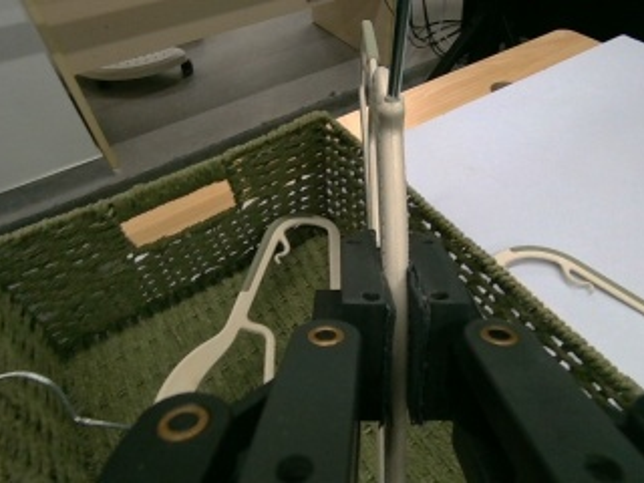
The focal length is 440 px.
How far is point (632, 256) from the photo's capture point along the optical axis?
0.388 metres

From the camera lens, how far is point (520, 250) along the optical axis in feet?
1.275

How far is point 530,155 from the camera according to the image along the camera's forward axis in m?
0.488

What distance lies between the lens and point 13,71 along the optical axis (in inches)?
44.13

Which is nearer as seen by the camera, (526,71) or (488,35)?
(526,71)

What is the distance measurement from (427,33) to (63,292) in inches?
75.73

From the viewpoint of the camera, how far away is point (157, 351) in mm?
342

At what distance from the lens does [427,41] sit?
188.0 cm

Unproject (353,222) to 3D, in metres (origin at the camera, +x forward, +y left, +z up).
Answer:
(0.379, -0.028, 0.017)

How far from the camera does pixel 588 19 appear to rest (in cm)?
120.7

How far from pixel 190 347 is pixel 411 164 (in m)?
0.299

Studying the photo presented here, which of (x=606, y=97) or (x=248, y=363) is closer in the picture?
(x=248, y=363)

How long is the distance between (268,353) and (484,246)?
8.91 inches

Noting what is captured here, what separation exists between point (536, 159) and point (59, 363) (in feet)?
1.630

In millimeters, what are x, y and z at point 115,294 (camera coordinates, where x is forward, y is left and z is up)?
(341, 157, -41)

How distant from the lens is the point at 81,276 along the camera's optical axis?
314mm

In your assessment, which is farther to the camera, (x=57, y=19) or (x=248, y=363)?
(x=57, y=19)

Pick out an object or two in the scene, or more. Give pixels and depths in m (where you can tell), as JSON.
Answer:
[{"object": "cream plastic hanger", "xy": [393, 182]}, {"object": "green wicker basket", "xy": [45, 272], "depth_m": 0.297}]
